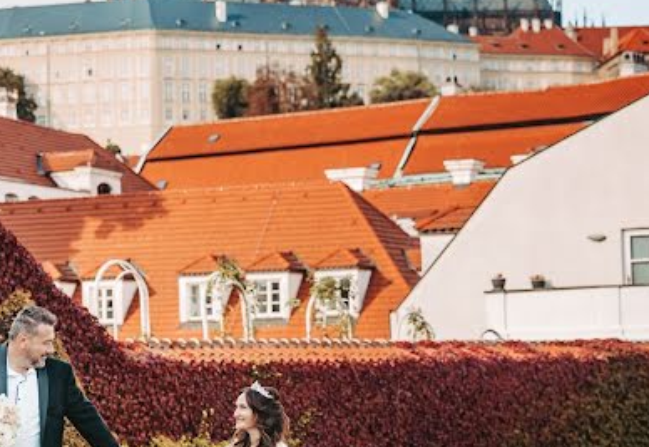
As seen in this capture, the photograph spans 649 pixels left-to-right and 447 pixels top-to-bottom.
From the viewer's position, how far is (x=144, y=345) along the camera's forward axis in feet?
80.8

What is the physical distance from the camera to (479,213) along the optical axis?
4048 cm

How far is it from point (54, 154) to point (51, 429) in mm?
63756

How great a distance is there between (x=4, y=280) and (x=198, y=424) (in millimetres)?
2879

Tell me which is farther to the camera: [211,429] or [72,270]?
[72,270]

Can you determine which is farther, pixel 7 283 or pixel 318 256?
pixel 318 256

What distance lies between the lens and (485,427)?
87.2 ft

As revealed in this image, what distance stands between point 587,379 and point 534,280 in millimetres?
9794

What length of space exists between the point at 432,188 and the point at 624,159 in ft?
62.9

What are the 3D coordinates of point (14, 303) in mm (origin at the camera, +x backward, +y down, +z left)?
(-19613, 857, 3312)

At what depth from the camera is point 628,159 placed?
39.7m

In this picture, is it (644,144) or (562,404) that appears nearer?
(562,404)

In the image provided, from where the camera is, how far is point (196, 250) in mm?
42466

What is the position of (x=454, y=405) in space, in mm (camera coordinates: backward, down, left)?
(-25835, 2541, -1803)

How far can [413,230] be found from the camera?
52.2 metres

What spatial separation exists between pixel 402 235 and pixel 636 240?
697 cm

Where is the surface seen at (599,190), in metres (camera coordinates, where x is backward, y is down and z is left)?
(-39.76, -0.71, -5.85)

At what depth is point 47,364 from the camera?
10940 mm

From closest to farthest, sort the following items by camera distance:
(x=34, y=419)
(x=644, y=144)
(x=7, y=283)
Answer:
(x=34, y=419) < (x=7, y=283) < (x=644, y=144)

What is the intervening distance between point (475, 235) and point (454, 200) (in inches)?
595

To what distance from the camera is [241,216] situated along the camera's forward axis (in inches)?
1720

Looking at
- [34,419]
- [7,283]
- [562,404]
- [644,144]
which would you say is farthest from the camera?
[644,144]

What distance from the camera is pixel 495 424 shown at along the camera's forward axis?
26.8m
